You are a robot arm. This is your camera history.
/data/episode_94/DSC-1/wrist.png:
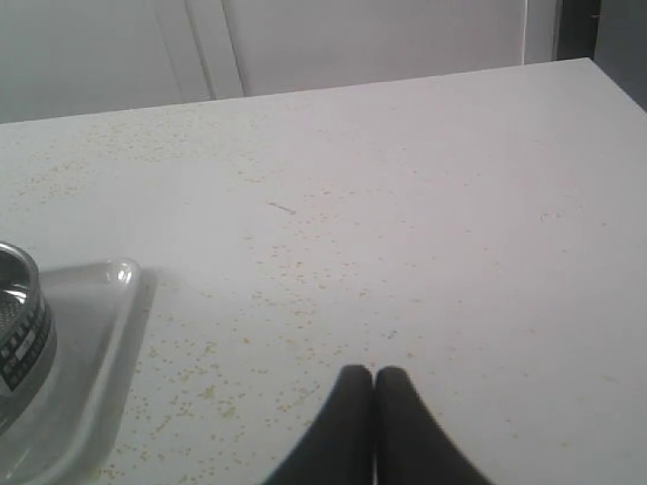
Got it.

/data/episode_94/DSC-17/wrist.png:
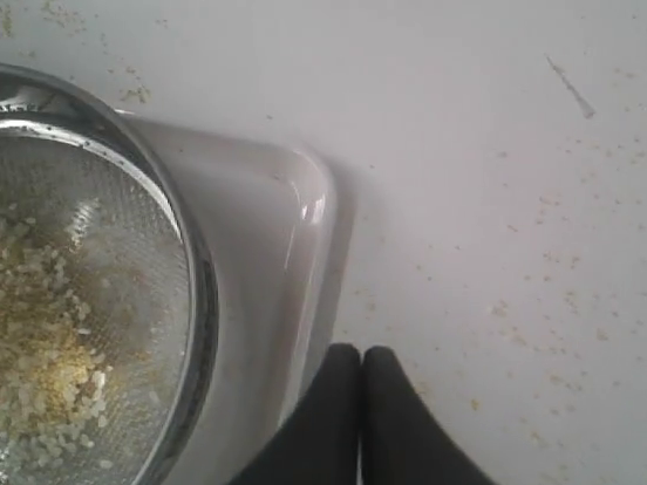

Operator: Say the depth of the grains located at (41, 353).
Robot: 23.9 cm
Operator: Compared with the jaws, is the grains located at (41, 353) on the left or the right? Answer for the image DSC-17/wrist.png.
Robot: left
